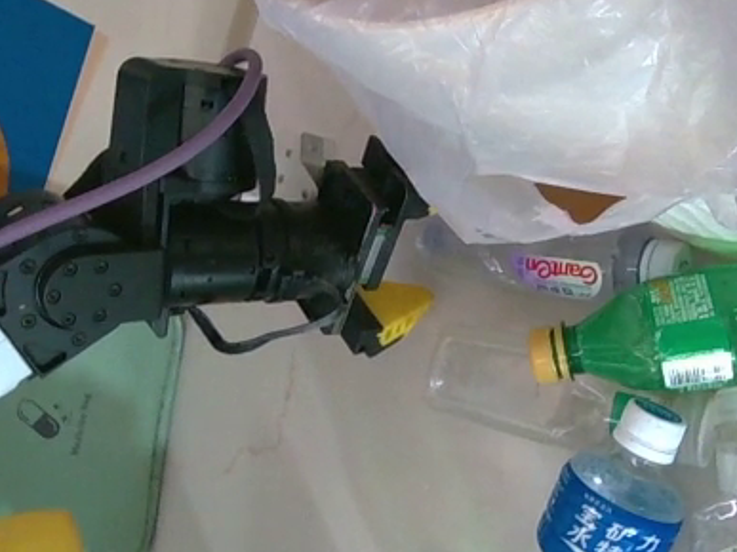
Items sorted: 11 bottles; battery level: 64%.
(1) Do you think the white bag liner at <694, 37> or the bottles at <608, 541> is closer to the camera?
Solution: The white bag liner
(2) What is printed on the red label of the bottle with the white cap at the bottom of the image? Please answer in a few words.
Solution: The label is blue, with white Chinese characters.
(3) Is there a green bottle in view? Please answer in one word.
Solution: Yes
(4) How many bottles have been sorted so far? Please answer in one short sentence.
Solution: So far, 11 bottles have been sorted.
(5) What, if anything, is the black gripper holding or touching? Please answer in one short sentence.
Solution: The gripper appears to be touching the translucent white plastic bag.
